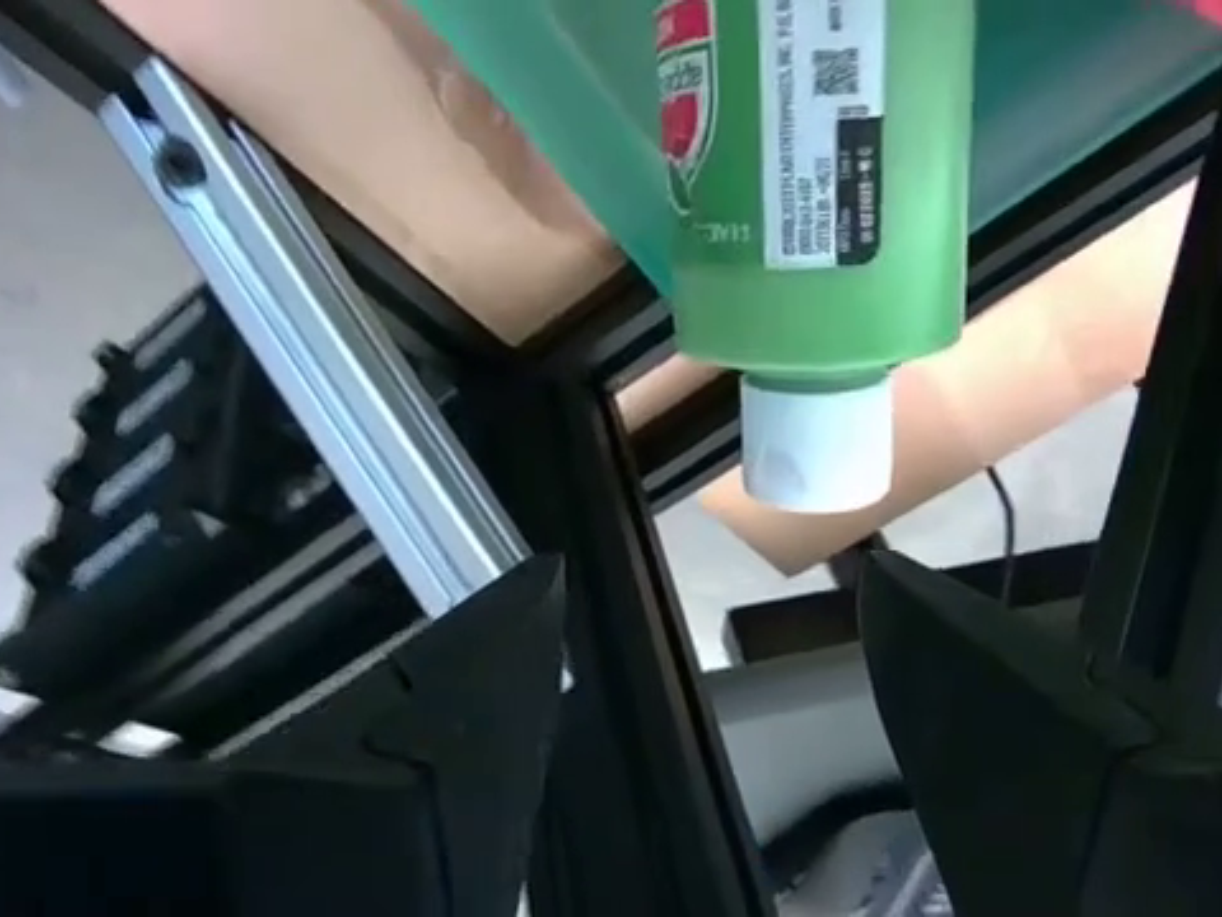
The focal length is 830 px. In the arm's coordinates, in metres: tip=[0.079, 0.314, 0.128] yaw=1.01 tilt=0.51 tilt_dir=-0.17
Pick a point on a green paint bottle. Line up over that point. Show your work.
Green paint bottle: at (818, 87)
Going straight down, the gripper lands at: (581, 127)
Offset right in the picture: about 0.026 m
Offset up in the picture: about 0.040 m
Picture right, in the arm's axes = (cos(yaw), sin(yaw)) = (cos(1.01), sin(1.01)) = (0.532, 0.847)
Picture up, in the arm's axes = (-sin(yaw), cos(yaw)) = (-0.847, 0.532)
Move = offset right * picture right + offset up * picture up = 0.026 * (0.532, 0.847) + 0.040 * (-0.847, 0.532) = (-0.020, 0.043) m
New position = tip + move = (0.079, 0.314) + (-0.020, 0.043) = (0.059, 0.357) m
Length of the move = sqrt((-0.020)^2 + 0.043^2) = 0.047 m
Already lined up (within 0.02 m)? 0.047 >= 0.02, so no
